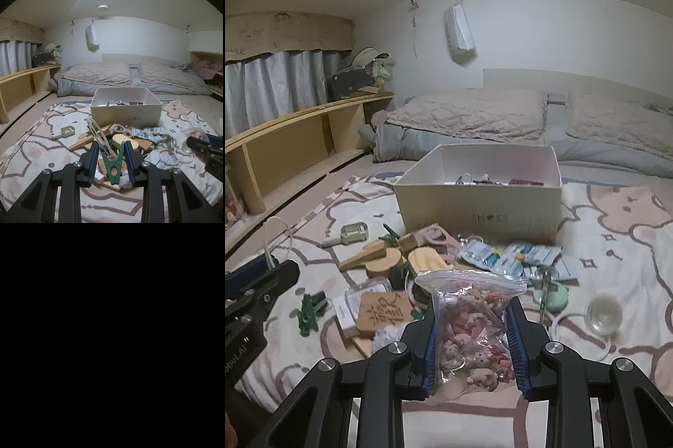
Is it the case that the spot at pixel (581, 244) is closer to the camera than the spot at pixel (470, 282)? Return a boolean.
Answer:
False
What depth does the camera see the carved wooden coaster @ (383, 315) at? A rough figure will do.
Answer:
Its depth is about 28 cm.
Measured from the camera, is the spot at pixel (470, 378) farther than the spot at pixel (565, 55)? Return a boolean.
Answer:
False
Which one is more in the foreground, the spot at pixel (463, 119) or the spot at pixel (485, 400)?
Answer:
It looks like the spot at pixel (485, 400) is nearer.
